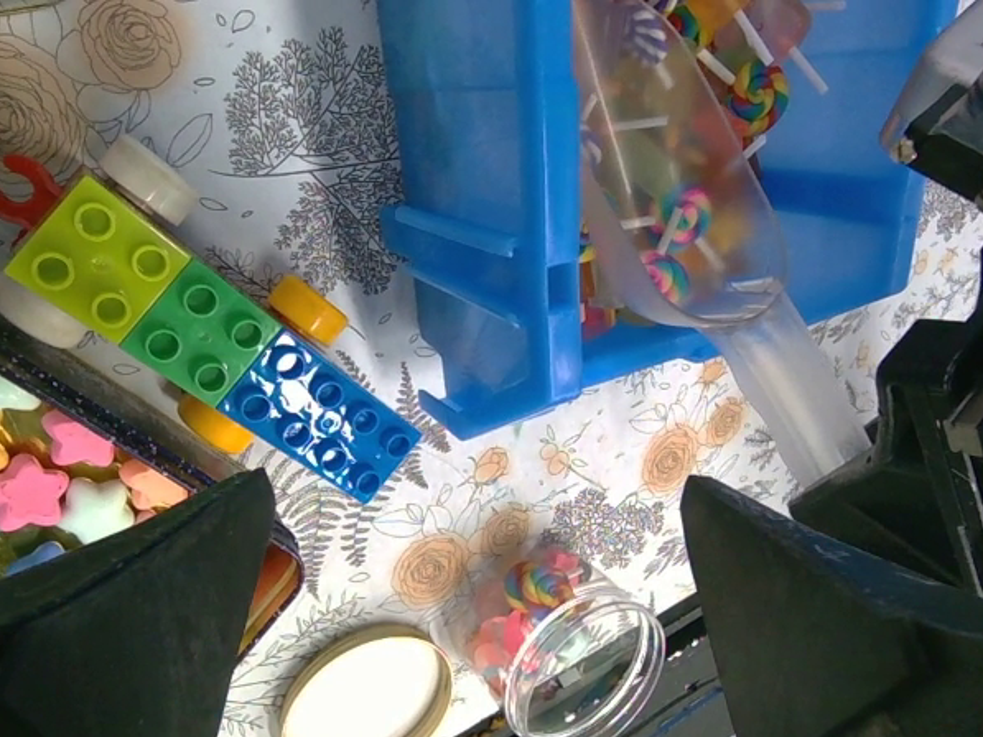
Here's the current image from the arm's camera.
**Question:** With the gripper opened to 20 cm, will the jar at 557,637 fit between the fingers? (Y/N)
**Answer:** Y

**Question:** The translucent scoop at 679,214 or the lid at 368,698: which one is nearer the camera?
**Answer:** The translucent scoop

